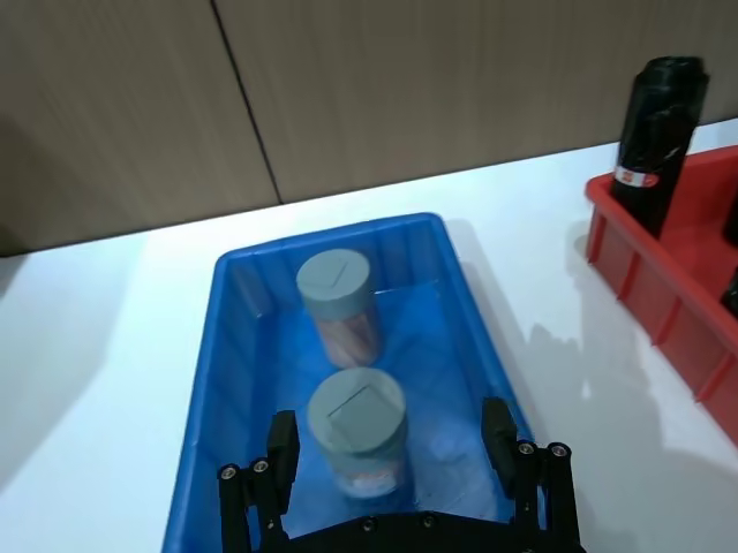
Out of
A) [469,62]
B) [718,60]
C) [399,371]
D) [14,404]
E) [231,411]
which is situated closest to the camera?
[231,411]

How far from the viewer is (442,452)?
28.2 centimetres

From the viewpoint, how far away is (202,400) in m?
0.247

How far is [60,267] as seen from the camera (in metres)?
0.481

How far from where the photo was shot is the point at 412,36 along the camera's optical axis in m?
0.421

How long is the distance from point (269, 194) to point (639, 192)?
36.0 cm

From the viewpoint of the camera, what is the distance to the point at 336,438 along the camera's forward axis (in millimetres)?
211

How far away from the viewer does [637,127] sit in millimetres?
293

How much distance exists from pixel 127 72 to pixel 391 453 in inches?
15.80

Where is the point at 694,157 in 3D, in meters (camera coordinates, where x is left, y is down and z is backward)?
(-0.257, -0.090, -0.357)

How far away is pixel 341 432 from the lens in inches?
8.36

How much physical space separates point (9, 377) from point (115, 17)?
31.6cm

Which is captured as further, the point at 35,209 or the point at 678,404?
the point at 35,209

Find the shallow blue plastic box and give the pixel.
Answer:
[336,226]

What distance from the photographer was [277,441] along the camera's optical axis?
0.549 ft

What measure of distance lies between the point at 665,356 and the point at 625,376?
0.034m

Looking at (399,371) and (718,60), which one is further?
(718,60)

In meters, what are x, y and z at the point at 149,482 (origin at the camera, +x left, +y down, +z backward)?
(0.145, 0.139, -0.295)
